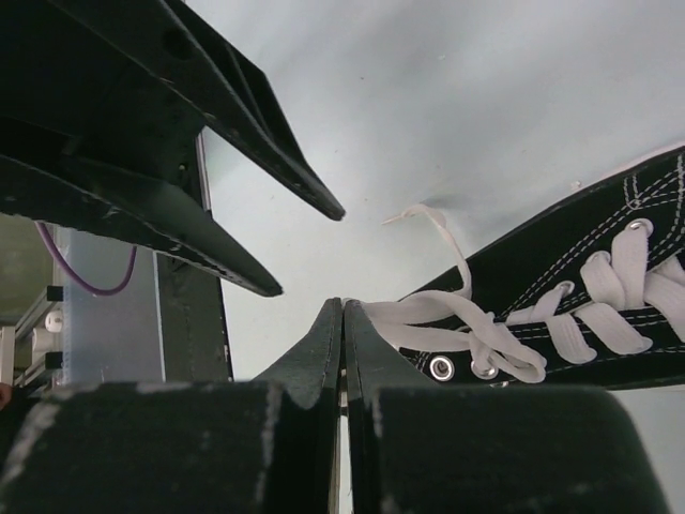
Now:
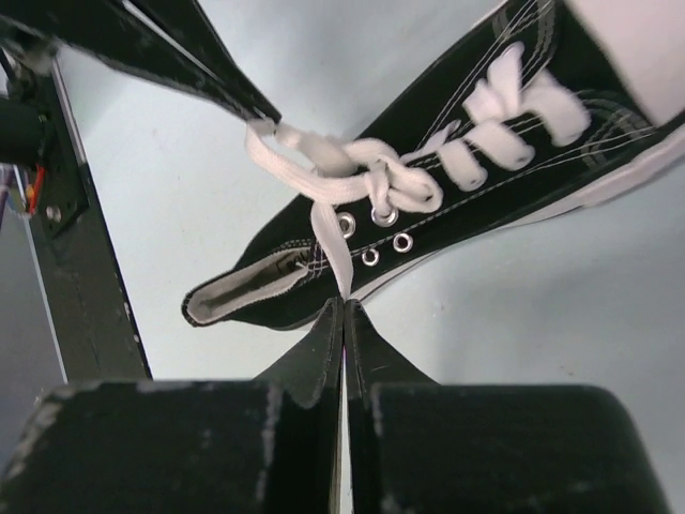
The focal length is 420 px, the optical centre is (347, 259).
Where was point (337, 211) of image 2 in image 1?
[436, 354]
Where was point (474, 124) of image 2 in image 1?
[589, 299]
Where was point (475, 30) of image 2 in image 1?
[605, 183]
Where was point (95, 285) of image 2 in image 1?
[202, 321]
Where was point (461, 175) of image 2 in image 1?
[569, 350]
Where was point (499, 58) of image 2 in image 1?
[625, 231]
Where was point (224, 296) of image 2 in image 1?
hidden
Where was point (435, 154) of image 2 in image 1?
[543, 325]
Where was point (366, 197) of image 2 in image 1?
[467, 351]
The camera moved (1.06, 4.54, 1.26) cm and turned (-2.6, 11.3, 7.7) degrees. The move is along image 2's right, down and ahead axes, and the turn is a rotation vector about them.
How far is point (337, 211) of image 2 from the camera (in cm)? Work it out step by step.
In image 1: (436, 354)
Lens distortion: small
Corrected for the turn = (436, 354) rotated by (2.6, -11.3, -7.7) degrees = (362, 325)
Shift in y = 325 - 211 = 114 px
Pixels from centre = 325 - 259 = 66 px
Depth = (focal length * move down - pixels from centre * move ahead) / shift = (420 * 4.54 - 66 * 1.26) / 114 = (1906.8 - 83.16) / 114 = 1823.64 / 114 = 16.0 cm
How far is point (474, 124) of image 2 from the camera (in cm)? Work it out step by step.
In image 1: (589, 299)
Lens distortion: small
Corrected for the turn = (589, 299) rotated by (2.6, -11.3, -7.7) degrees = (490, 253)
Shift in y = 253 - 124 = 129 px
Pixels from centre = 253 - 259 = -6 px
Depth = (focal length * move down - pixels from centre * move ahead) / shift = (420 * 4.54 - (-6) * 1.26) / 129 = (1906.8 - (-7.56)) / 129 = 1914.36 / 129 = 14.8 cm
